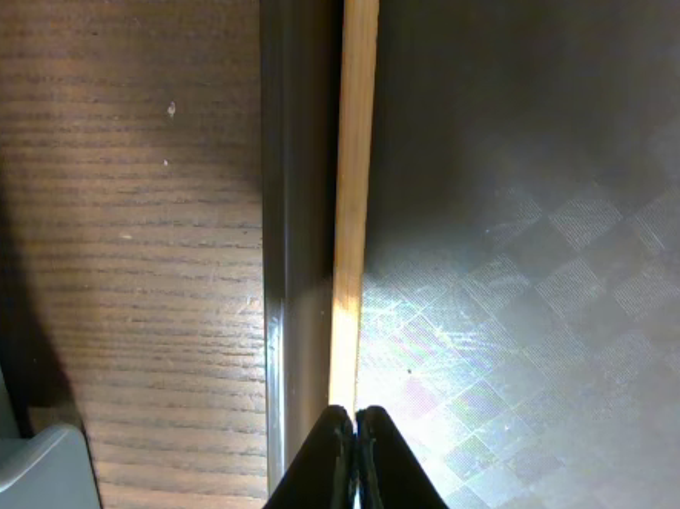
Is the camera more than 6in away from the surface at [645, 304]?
no
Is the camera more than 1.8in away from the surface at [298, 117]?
yes
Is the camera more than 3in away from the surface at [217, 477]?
yes
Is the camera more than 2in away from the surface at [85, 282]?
yes
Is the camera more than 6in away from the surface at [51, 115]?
no
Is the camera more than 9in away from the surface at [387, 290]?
no
